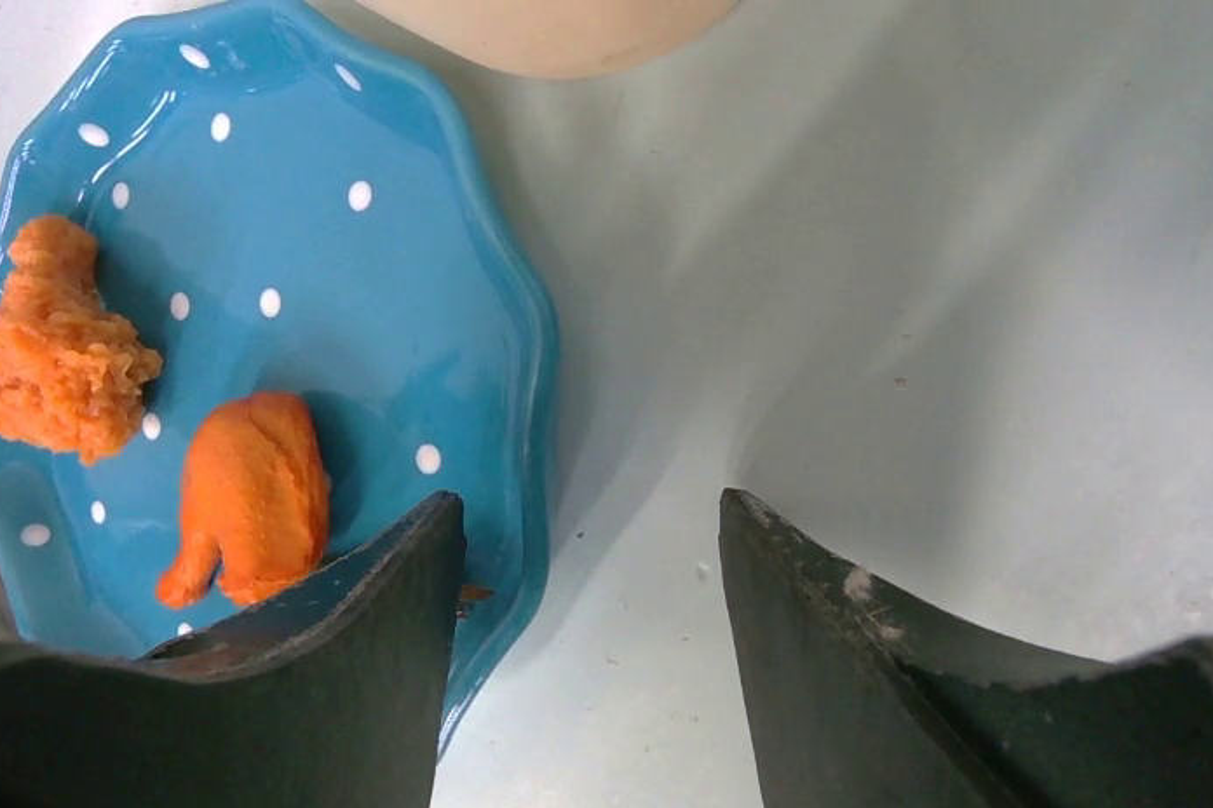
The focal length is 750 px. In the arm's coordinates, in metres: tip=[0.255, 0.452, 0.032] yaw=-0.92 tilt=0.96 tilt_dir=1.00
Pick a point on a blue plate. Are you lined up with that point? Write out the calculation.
Blue plate: pixel (373, 296)
Where the gripper would land if lowered vertically: (618, 500)
Gap right in the picture ≈ -0.060 m
Gap up in the picture ≈ 0.047 m
Picture right, in the arm's axes = (cos(yaw), sin(yaw)) = (cos(-0.92), sin(-0.92)) = (0.606, -0.796)
Picture up, in the arm's axes = (-sin(yaw), cos(yaw)) = (0.796, 0.606)
Move = gap right × picture right + gap up × picture up = -0.060 × (0.606, -0.796) + 0.047 × (0.796, 0.606) = (0.001, 0.076) m
New position = tip + move = (0.255, 0.452) + (0.001, 0.076) = (0.256, 0.528) m
Length of the move = √(0.001² + 0.076²) = 0.076 m
Lined up (within 0.02 m)? 0.076 ≥ 0.02, so no
